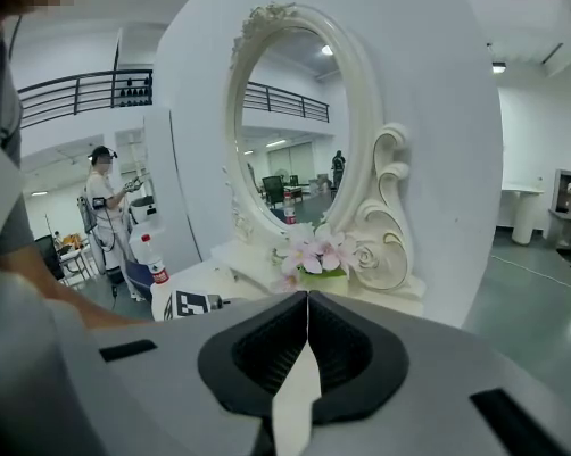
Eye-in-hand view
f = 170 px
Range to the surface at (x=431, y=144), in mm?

Looks like 189 millimetres.

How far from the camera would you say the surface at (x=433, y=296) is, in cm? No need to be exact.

Roughly 26 centimetres from the viewpoint.

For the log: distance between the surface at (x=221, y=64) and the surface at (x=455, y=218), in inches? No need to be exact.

Looks like 35 inches.

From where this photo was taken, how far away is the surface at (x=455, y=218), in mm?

Looks like 202 millimetres.

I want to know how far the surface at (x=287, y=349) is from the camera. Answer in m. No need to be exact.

Estimated at 0.09 metres.

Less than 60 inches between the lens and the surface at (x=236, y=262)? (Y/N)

Y.

